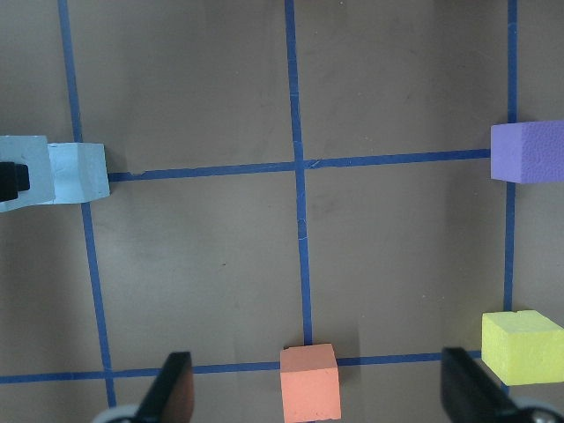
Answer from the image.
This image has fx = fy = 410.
**Question:** Camera-wise, the spot at pixel 540,159 or the spot at pixel 426,170, which is closer?
**Answer:** The spot at pixel 540,159

**Question:** How far into the scene is the spot at pixel 293,38, counting from the camera in cm? Round it.
**Answer:** 44 cm

**Question:** Where along the depth axis is the spot at pixel 100,117, counting from the camera in cm? Round it.
**Answer:** 45 cm

**Question:** Is it the spot at pixel 478,242 or the spot at pixel 10,155 that's farther from the camera?
**Answer:** The spot at pixel 478,242

**Question:** Say the depth of the spot at pixel 138,359. (in cm) Round it.
**Answer:** 49 cm

**Question:** How far is the spot at pixel 540,159 from the spot at pixel 426,170 in cm? Round it.
**Answer:** 11 cm

